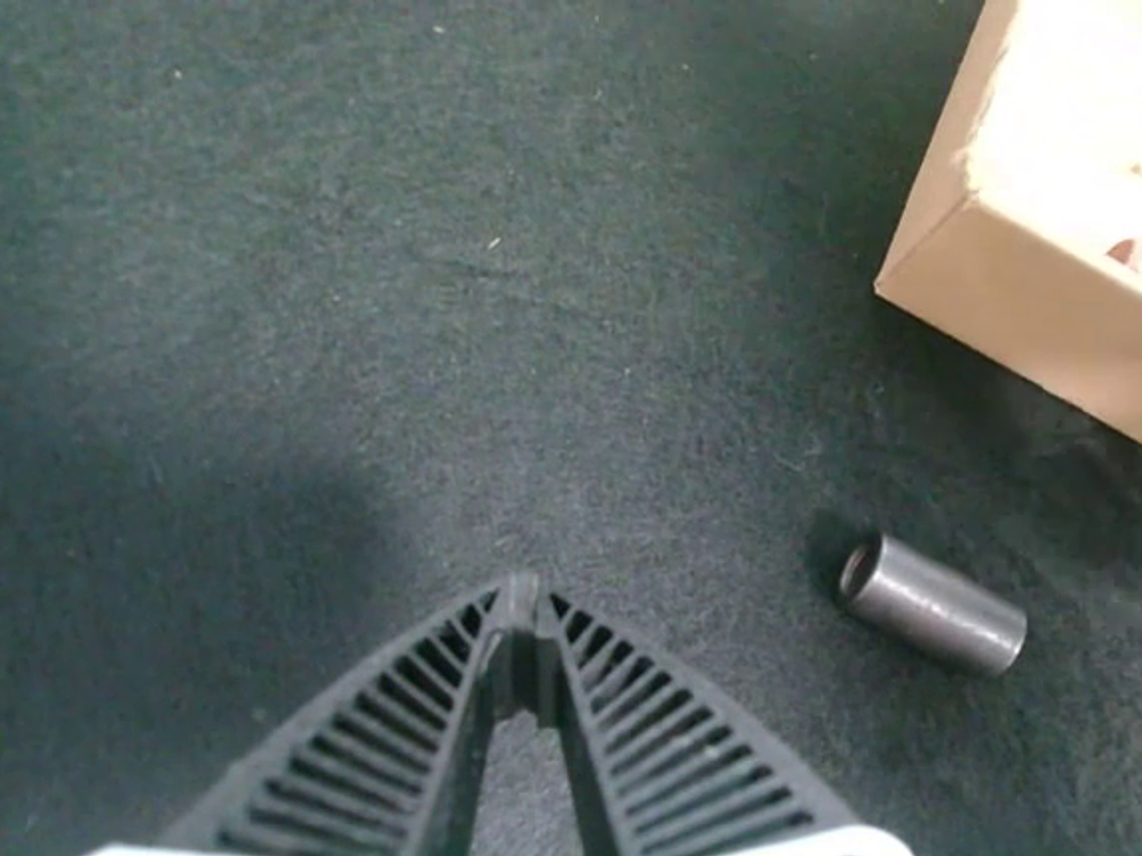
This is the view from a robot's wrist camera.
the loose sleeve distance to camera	0.16 metres
